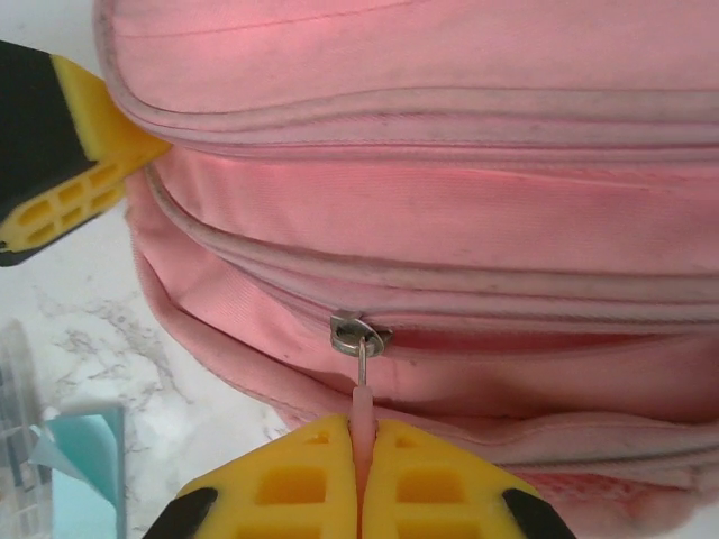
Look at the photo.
Of the two, the spot at pixel x=261, y=426 and the spot at pixel x=458, y=482, the farther is the spot at pixel x=261, y=426.
Of the spot at pixel x=71, y=84 and the spot at pixel x=17, y=343, the one sitting further away is the spot at pixel x=17, y=343.
Checking the spot at pixel x=45, y=384 against the spot at pixel x=174, y=389, the one with less depth is the spot at pixel x=174, y=389.
The picture puts the spot at pixel x=105, y=368 at a depth of 259 mm.
The distance separating the spot at pixel x=458, y=482 and the spot at pixel x=71, y=84 is roughly 155 mm.
Measured in 3D, the distance from the spot at pixel x=174, y=389 to the spot at pixel x=17, y=343 is 139 mm.
